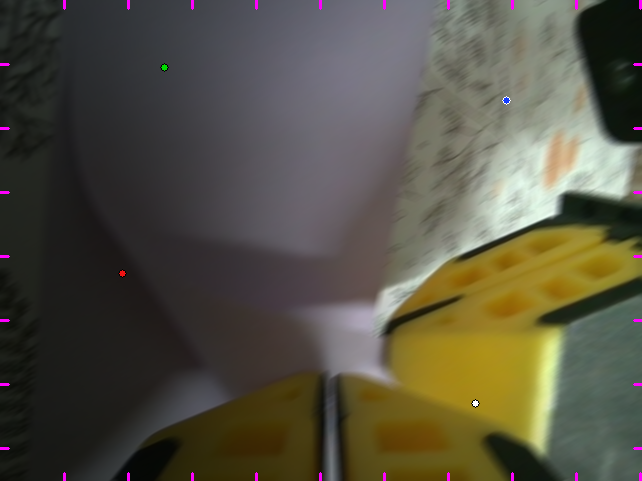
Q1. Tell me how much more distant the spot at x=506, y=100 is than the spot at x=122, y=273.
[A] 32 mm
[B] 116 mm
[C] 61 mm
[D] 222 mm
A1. [B]

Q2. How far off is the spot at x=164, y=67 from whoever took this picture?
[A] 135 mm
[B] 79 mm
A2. [B]

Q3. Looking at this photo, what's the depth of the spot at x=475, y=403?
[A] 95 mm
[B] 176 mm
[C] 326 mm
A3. [A]

